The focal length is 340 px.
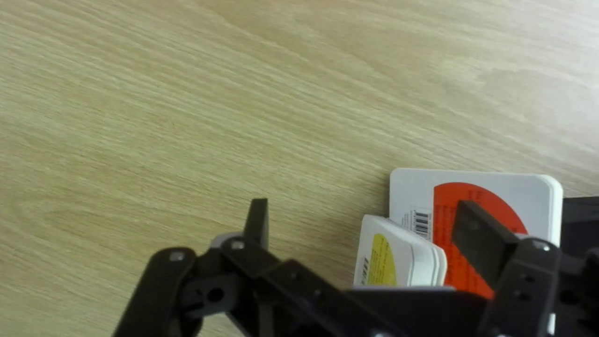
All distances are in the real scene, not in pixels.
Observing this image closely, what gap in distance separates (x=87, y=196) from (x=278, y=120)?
15.6 centimetres

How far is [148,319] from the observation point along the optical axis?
0.270 ft

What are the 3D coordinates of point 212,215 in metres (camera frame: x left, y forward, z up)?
(0.066, 0.263, -0.034)

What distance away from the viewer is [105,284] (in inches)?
10.38

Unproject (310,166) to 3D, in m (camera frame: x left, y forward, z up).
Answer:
(-0.009, 0.264, 0.003)

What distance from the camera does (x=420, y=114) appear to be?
264mm

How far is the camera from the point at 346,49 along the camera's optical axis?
26.3cm

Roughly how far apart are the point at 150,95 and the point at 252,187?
10.4 centimetres

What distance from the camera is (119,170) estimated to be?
26.1 centimetres

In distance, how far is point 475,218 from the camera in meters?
0.142

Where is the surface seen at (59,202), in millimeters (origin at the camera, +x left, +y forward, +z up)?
(182, 261, -24)

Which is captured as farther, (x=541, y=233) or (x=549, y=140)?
(x=549, y=140)

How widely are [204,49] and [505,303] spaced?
25.0 cm

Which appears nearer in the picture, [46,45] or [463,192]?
[463,192]

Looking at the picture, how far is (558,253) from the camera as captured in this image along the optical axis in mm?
113

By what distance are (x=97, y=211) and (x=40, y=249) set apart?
5.2 cm

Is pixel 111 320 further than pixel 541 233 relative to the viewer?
Yes

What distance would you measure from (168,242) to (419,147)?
20.6 cm

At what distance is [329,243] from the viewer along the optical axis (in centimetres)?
26.6

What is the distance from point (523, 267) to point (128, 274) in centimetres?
26.1

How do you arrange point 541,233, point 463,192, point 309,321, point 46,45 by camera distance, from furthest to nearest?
point 46,45
point 463,192
point 541,233
point 309,321

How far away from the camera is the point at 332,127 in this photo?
26.3cm

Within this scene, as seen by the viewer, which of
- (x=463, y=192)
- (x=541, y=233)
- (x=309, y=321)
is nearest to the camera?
(x=309, y=321)
